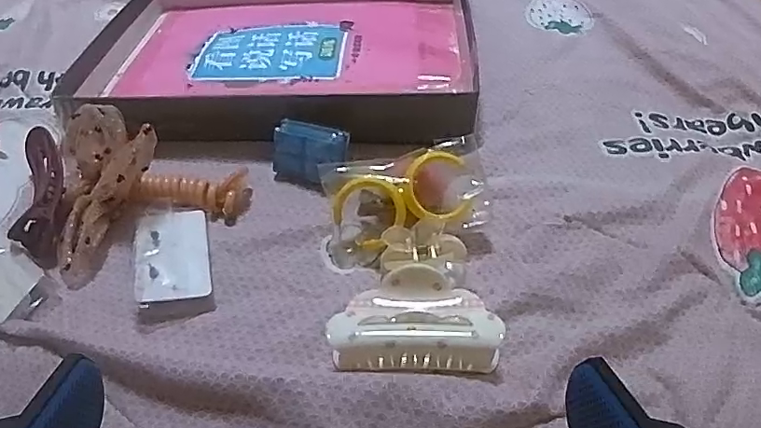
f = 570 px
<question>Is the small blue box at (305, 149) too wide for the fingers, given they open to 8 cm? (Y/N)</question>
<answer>N</answer>
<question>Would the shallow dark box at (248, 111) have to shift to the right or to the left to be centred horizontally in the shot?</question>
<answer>right</answer>
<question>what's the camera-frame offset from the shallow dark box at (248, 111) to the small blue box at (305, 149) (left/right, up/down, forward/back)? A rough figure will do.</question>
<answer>right 4 cm, down 3 cm, back 2 cm</answer>
